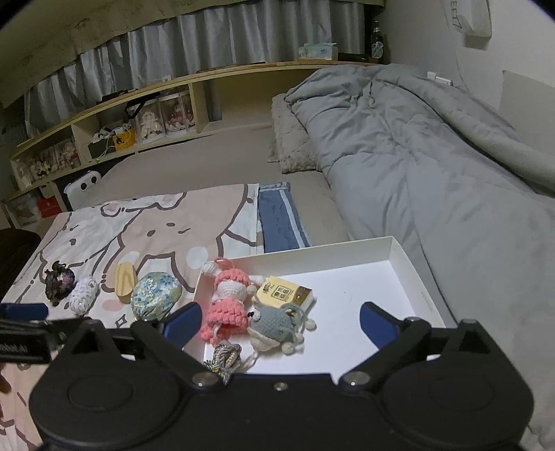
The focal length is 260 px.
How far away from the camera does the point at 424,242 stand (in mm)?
344

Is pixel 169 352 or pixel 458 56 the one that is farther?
pixel 458 56

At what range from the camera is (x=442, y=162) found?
418mm

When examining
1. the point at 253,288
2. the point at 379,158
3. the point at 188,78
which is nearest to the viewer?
the point at 253,288

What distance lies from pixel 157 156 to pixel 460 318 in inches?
44.51

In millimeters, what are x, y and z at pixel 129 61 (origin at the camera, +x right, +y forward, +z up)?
(-880, 1009, 1022)

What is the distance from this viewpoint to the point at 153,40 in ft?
3.104

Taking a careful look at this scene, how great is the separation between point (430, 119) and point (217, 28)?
1.157 meters

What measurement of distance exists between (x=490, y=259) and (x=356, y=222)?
0.900ft

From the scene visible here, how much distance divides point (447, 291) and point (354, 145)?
0.431 metres

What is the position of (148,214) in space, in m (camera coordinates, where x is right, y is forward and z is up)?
(-0.351, 0.606, 0.069)

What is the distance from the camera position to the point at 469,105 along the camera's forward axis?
1.737 ft

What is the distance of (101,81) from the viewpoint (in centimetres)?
102.6

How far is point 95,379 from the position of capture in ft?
0.146

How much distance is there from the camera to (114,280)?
1.425ft

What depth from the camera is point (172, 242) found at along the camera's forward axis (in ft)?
1.698

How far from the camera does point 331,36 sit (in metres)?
1.040

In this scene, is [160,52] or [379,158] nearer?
[379,158]

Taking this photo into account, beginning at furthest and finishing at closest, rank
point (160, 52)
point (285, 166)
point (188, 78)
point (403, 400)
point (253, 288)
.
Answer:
point (160, 52)
point (188, 78)
point (285, 166)
point (253, 288)
point (403, 400)

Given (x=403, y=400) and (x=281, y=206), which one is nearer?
(x=403, y=400)

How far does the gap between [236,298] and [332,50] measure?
45.37 inches

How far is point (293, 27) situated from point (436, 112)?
37.20 inches

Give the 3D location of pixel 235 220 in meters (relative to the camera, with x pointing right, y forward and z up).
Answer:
(-0.103, 0.545, 0.045)
